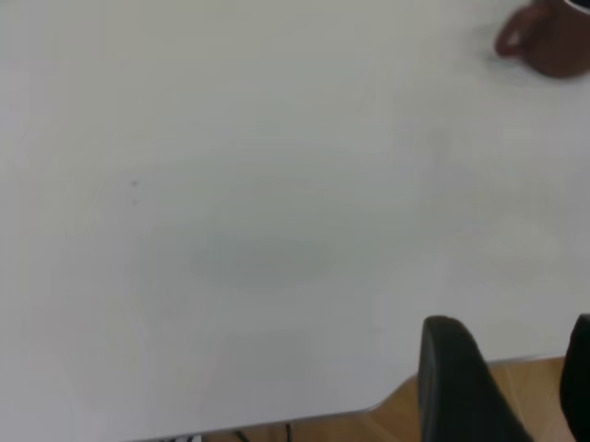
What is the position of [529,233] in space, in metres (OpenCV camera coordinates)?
(0.206, 0.005, 0.514)

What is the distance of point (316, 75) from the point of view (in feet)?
1.956

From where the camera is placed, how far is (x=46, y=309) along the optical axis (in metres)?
0.493

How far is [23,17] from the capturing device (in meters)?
0.641

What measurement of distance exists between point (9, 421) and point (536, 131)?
0.538 m

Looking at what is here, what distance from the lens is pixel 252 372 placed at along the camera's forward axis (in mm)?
466

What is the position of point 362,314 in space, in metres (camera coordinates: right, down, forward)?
(0.053, 0.075, 0.485)

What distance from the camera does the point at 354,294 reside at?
493 mm

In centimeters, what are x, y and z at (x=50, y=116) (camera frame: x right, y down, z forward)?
(-25.6, -11.4, 58.1)

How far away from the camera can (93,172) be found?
551 mm

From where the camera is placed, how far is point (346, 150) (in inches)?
21.90

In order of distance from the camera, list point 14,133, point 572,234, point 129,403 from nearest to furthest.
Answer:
point 129,403
point 572,234
point 14,133

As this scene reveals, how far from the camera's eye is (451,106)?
0.576 m

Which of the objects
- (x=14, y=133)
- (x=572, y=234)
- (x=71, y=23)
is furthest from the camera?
(x=71, y=23)

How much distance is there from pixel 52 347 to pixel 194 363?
0.122 meters

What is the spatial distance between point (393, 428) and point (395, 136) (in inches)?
37.04

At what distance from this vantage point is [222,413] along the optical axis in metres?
0.453

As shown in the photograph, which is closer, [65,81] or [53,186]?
[53,186]

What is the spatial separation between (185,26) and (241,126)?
150mm

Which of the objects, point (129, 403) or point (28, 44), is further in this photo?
point (28, 44)

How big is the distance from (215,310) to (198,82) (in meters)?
0.252

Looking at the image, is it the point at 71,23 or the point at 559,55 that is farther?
the point at 71,23

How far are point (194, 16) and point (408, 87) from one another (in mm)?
253
